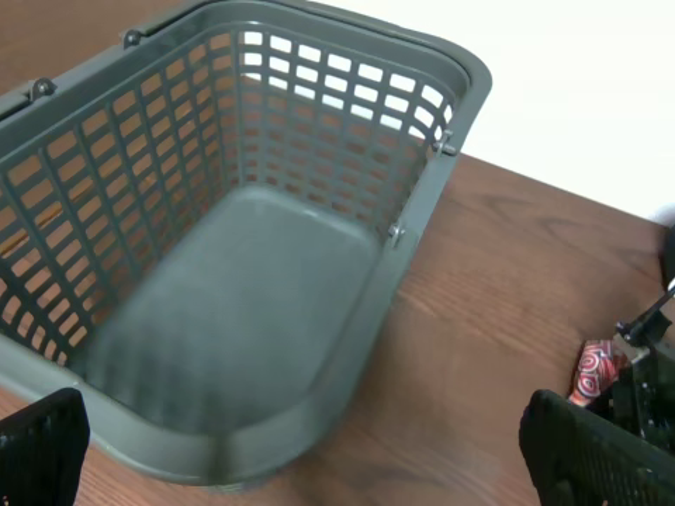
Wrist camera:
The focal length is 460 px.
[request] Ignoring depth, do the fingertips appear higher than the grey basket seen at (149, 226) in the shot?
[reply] No
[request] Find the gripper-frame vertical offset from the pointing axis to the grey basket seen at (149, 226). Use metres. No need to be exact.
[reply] Down by 0.12 metres
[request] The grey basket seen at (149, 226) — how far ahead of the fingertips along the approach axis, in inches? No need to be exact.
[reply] Approx. 15 inches
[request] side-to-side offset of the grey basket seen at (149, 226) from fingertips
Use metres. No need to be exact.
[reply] Left by 0.17 metres
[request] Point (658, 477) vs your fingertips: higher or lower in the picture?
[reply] Lower
